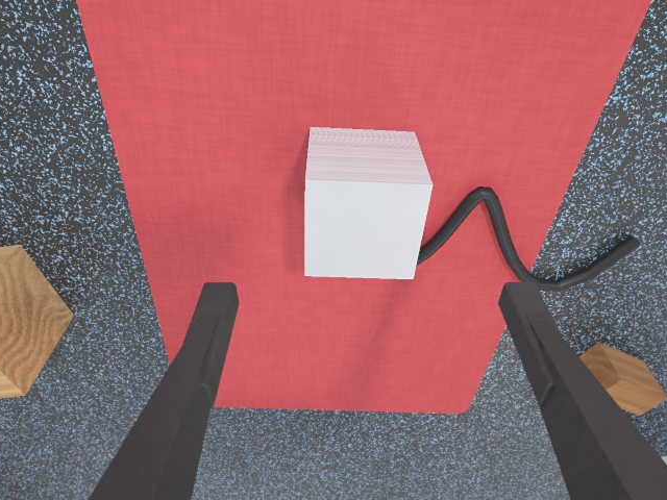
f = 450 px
What's the distance between pixel <273, 142> and the block at <364, 203>? A rough figure will do. Write numbers in words. -> Six centimetres
Who is nearer to the camera, pixel <638, 227> or the block at <364, 203>? -> The block at <364, 203>
Camera-to-pixel <230, 201> range? A rough figure will do. Write numbers in words. -> Twenty-two centimetres
Guess how far pixel <273, 142> is from the lens. A rough figure will do. Write numbers in words. -> Twenty centimetres
What's the difference between how far pixel <263, 433> is and how far pixel <161, 241> is from the camera? A rough figure will do. Write numbers in words. -> Twelve centimetres
How much larger is the depth of pixel <167, 4> than that of pixel <565, 411>? A rough figure will do. Write numbers in words. -> Seven centimetres
What distance is there between pixel <167, 4> and pixel <161, 241>? A rough figure will do. Write numbers in words. -> Eleven centimetres
